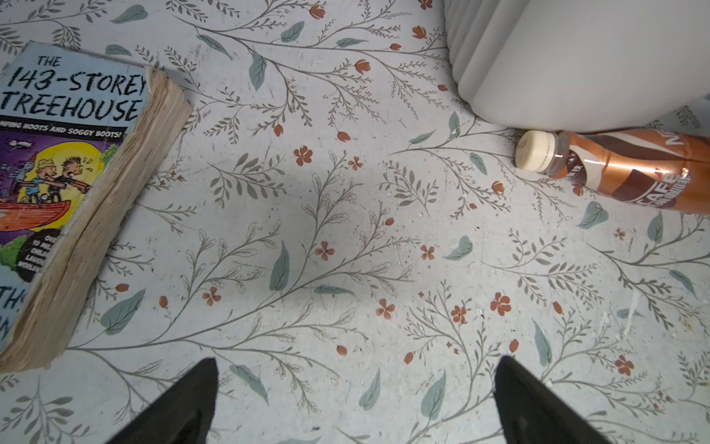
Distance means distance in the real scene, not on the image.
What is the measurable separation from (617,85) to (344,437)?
29.3 cm

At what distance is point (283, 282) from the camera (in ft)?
0.70

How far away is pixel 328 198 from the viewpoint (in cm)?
23.4

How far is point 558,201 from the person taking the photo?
0.25 meters

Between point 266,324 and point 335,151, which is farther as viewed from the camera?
point 335,151

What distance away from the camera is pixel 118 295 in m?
0.20

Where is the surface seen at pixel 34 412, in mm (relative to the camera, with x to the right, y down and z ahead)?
(-204, 113, 182)

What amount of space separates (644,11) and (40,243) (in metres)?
0.36

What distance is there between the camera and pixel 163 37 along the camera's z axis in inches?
10.07

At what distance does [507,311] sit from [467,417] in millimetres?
79

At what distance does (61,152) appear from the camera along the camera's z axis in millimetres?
194

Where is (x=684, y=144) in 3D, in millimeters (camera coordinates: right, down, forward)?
(247, -55, 209)

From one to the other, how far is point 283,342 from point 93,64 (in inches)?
9.69

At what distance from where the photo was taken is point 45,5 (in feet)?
0.83

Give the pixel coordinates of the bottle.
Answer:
(647,171)

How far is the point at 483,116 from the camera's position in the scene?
0.820 ft

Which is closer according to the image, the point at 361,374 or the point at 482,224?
the point at 361,374

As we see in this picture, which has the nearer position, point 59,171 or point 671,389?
point 59,171

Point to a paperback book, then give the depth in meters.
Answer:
[50, 189], 0.187 meters
